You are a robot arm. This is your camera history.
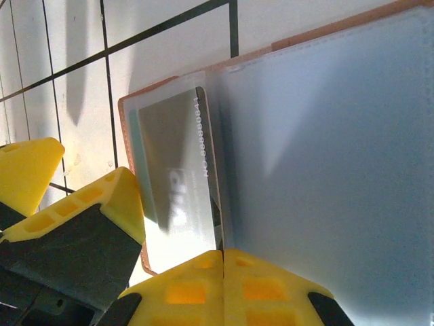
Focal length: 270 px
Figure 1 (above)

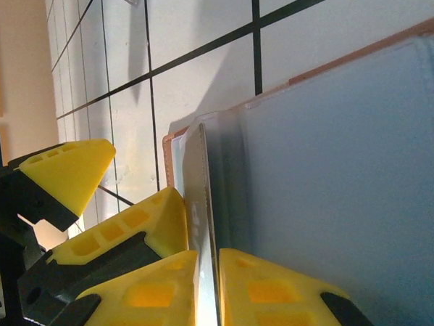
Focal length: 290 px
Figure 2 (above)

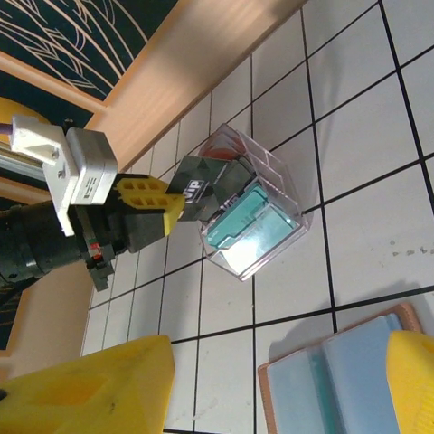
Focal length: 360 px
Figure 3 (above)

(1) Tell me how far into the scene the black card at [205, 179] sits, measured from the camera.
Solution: 34.6 cm
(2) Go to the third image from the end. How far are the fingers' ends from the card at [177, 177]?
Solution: 4.6 cm
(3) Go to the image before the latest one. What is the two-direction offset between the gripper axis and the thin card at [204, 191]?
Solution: Left by 0.1 cm, up by 1.2 cm
